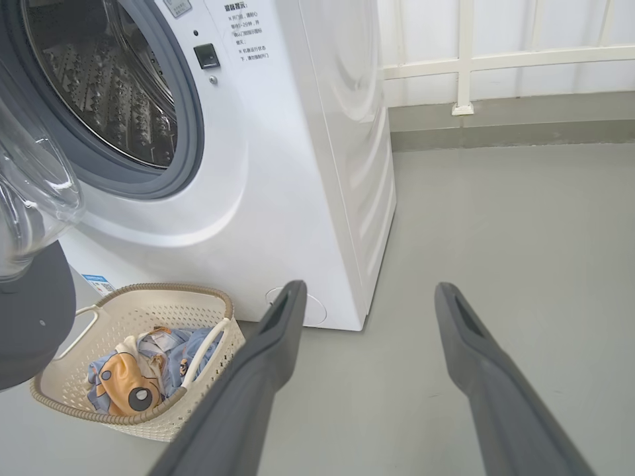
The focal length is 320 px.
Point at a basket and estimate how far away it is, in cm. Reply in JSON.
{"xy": [141, 306], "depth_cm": 57.5}
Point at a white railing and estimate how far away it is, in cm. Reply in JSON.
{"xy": [573, 57], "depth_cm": 90.9}
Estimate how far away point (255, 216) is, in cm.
41.9
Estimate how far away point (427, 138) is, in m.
1.009
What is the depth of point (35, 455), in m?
0.489
